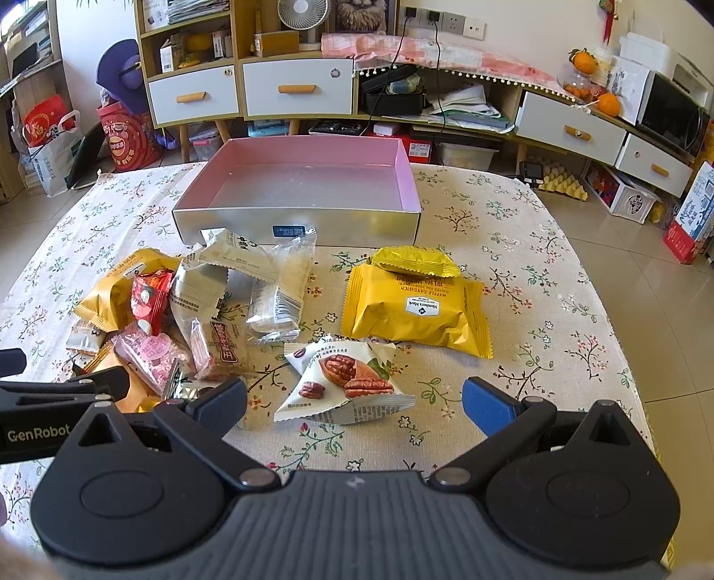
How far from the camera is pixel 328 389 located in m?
0.182

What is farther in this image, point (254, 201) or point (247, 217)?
point (254, 201)

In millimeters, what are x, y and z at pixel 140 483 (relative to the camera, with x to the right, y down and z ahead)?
(-40, 34, 46)

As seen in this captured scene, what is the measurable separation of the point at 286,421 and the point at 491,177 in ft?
1.492

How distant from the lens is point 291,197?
38.7cm

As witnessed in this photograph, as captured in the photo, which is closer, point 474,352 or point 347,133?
point 474,352

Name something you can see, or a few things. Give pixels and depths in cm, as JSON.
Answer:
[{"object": "white pecan packet", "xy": [346, 383], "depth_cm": 18.5}, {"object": "big yellow waffle packet", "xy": [414, 306], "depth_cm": 23.1}]

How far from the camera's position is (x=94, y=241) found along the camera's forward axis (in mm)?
343

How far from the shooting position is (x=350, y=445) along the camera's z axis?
20.0 centimetres

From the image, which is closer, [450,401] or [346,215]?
[450,401]

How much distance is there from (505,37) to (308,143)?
111.4cm

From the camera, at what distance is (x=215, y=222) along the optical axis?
0.303 m

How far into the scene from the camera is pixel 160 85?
33.36 inches

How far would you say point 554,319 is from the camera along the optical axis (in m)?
0.277

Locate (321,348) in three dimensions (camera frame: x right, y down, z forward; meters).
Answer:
(-0.019, 0.026, 0.192)

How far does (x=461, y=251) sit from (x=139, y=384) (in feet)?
1.068

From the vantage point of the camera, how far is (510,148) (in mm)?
1095

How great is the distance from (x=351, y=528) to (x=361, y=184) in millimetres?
417
